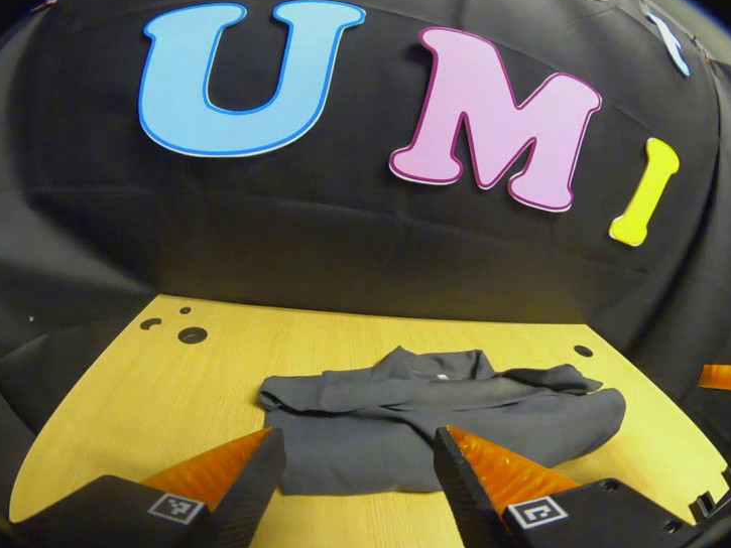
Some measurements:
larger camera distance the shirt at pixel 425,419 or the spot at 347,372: spot at 347,372
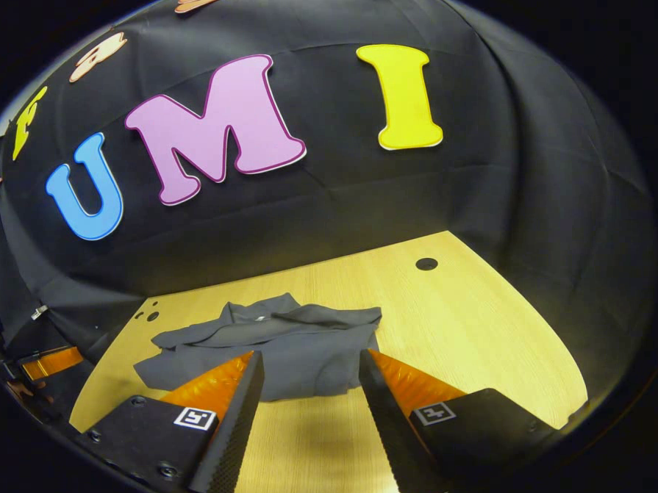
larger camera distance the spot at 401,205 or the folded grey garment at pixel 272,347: spot at 401,205
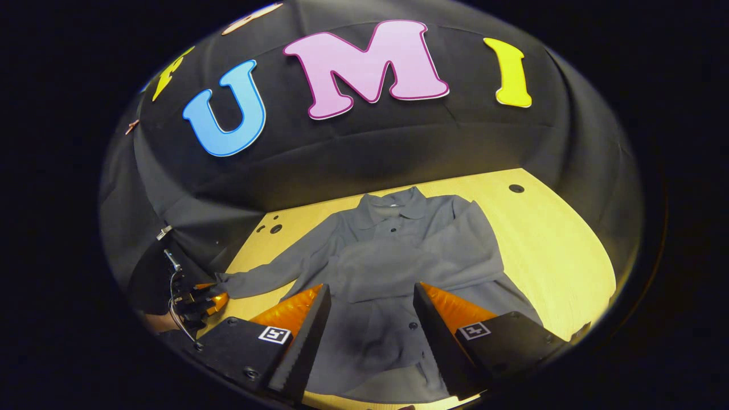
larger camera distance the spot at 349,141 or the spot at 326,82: spot at 349,141
